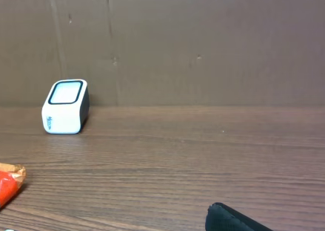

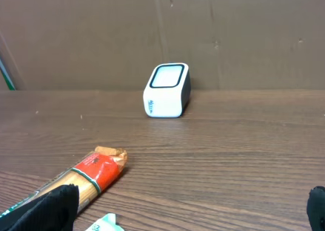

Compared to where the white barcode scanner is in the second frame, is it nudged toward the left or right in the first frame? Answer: Left.
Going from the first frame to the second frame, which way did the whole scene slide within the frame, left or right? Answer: Right.
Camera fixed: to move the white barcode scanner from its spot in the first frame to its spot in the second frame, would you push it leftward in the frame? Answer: No.
